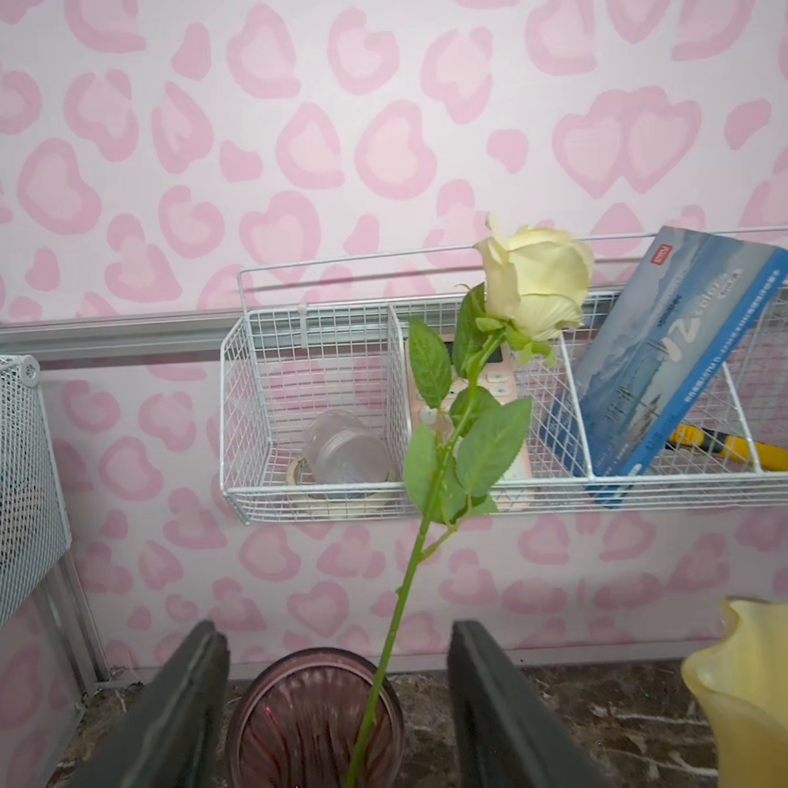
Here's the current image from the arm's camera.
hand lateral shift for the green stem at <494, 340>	right by 9.2 centimeters
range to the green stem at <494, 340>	25.7 centimeters
